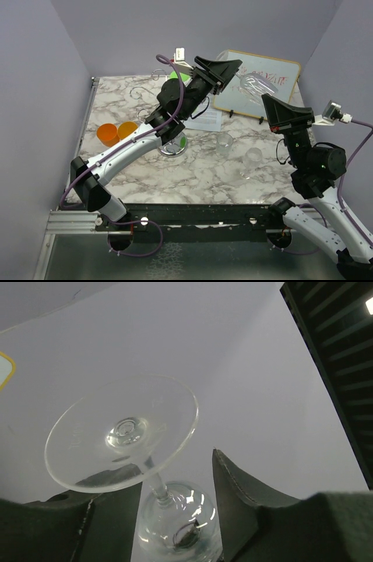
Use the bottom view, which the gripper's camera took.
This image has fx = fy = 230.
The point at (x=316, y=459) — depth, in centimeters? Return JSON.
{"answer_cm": 63.8}
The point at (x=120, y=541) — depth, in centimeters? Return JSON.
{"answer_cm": 9.4}
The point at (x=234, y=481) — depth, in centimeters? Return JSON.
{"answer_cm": 9.0}
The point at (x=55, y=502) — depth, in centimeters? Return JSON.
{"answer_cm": 6.7}
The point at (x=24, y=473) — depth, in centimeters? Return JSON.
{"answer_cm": 64.1}
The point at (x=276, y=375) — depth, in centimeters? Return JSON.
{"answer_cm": 64.0}
